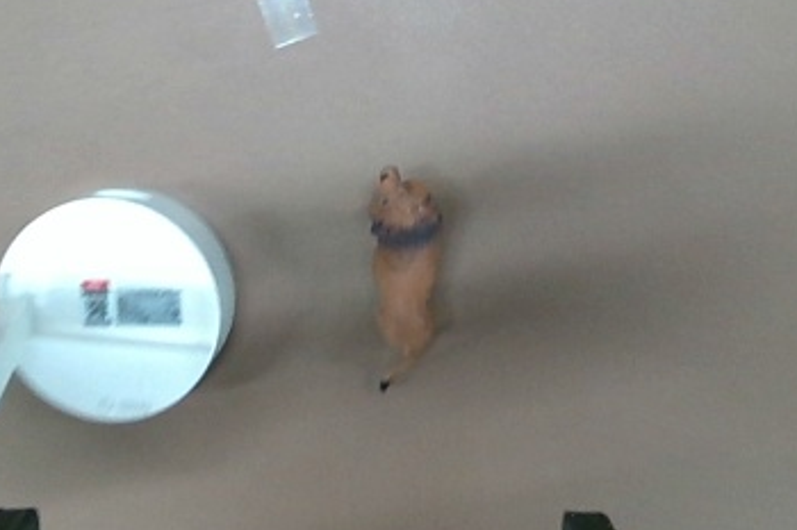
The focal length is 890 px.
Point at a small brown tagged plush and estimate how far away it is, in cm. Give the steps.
Pixel: (406, 217)
Edges: (374, 279), (435, 275)
Size in pixels = sqrt((435 - 374)**2 + (279 - 275)**2) = 61 px
Physical size ~ 2.9 cm
Depth = focal length * physical size / size in pixels = 890 * 2.9 / 61 = 42.3 cm
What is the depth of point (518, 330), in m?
0.47
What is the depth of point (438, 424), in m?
0.48
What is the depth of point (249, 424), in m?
0.48
